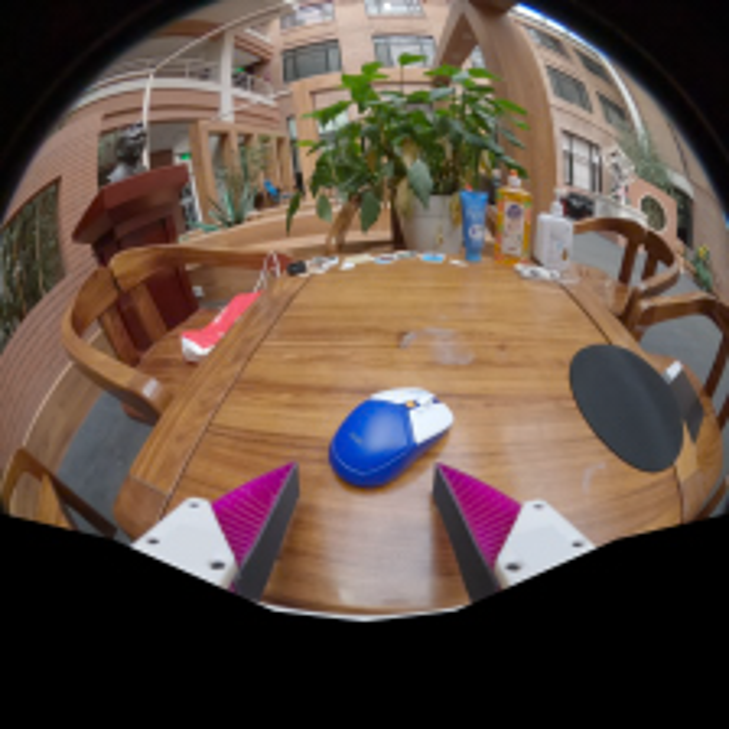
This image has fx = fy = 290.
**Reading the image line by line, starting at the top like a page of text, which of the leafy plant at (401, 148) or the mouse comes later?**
The mouse

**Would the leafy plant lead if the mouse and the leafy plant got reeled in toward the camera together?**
No

